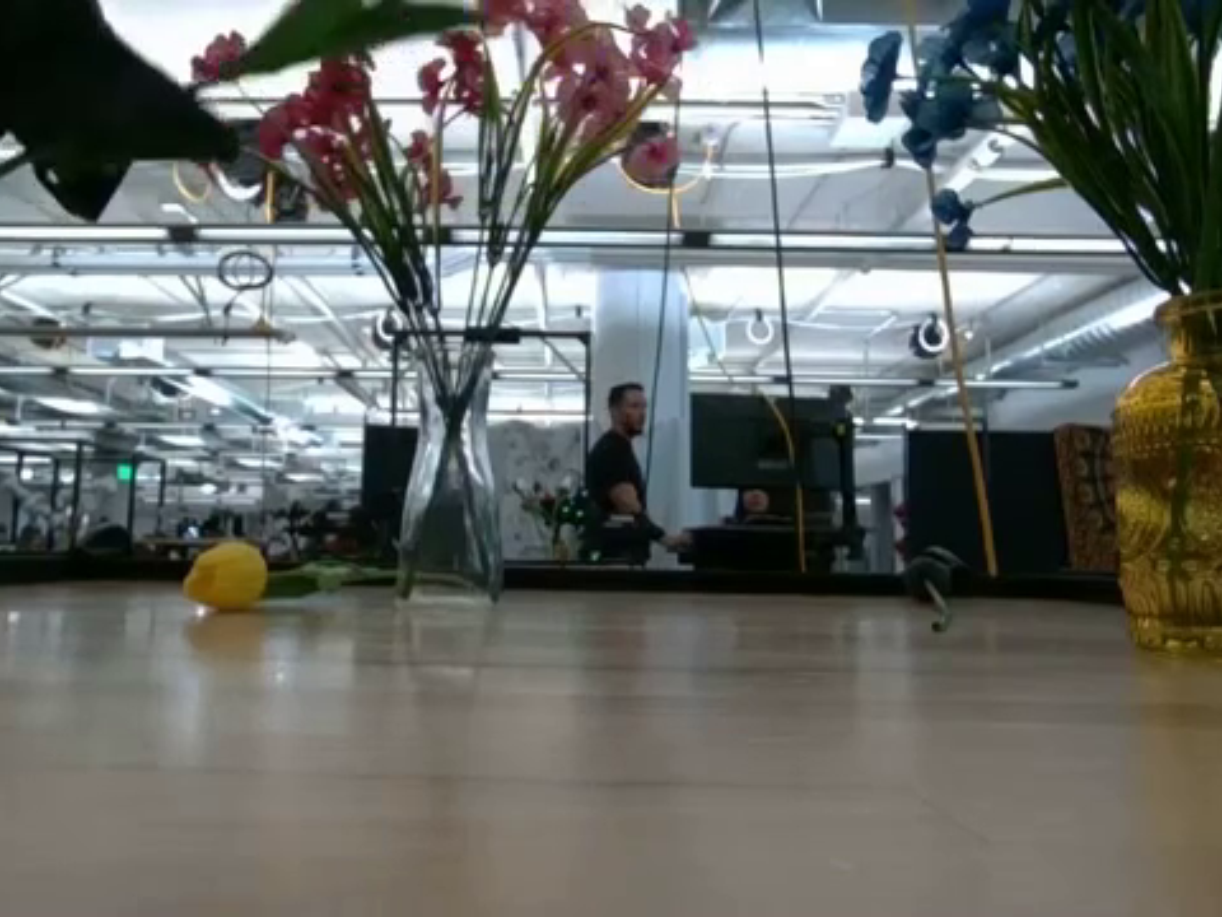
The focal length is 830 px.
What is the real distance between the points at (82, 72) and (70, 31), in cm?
1.4
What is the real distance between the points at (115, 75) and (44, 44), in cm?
2.3
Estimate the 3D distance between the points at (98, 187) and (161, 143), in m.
0.11
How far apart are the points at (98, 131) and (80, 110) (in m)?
0.009
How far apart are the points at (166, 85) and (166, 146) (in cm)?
2.1
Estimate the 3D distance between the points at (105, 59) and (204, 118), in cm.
3.7
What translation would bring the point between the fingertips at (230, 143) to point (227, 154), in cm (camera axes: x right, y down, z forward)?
-0.1, 0.4, 0.0
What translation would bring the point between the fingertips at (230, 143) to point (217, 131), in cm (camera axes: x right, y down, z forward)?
-0.3, -0.3, -0.5
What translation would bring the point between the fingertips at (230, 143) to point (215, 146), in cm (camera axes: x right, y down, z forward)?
-0.4, 0.3, -0.6
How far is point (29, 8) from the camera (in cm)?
27.8
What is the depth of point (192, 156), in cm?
31.8
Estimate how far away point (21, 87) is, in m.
0.29
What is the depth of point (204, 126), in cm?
31.0
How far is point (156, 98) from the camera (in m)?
0.30
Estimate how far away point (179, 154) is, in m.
0.32
